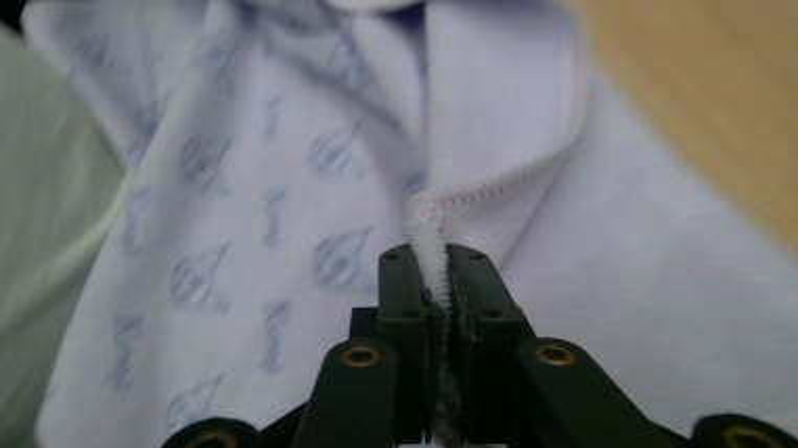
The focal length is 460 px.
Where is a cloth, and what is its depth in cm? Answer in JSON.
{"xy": [334, 130], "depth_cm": 20.3}
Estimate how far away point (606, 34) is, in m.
0.217
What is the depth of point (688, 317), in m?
0.156
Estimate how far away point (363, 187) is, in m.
0.190
